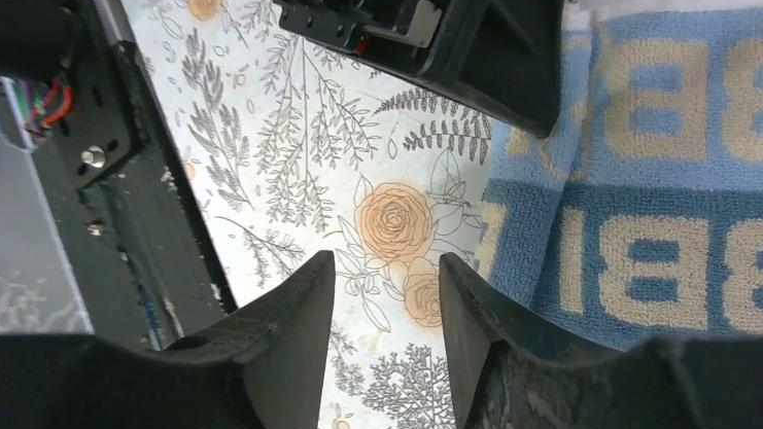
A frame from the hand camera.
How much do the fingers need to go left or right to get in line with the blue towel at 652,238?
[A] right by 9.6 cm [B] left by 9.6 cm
A
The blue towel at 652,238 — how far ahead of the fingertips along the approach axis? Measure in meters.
0.012 m.
